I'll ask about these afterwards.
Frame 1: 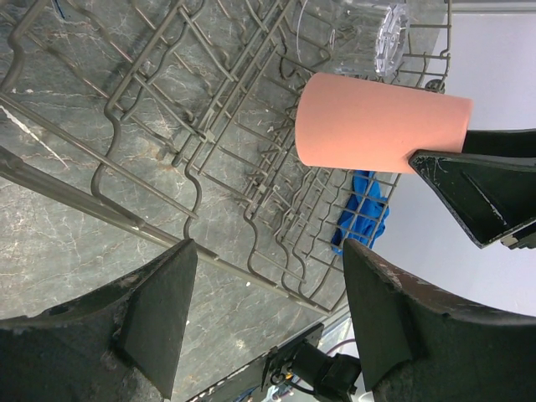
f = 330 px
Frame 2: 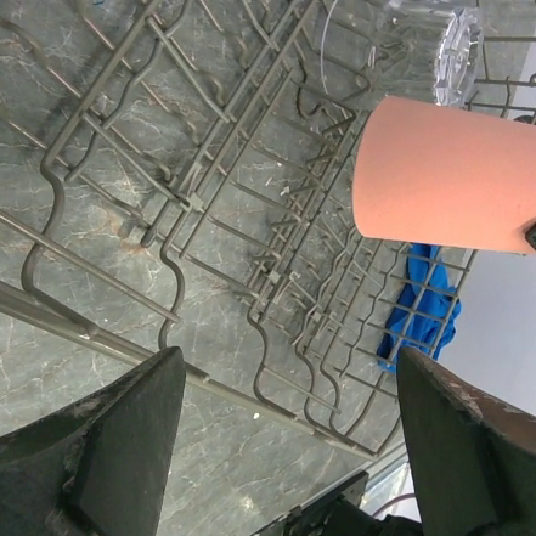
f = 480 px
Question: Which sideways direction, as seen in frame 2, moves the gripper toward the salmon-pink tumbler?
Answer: right

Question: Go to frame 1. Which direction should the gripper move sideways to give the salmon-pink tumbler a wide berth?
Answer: left

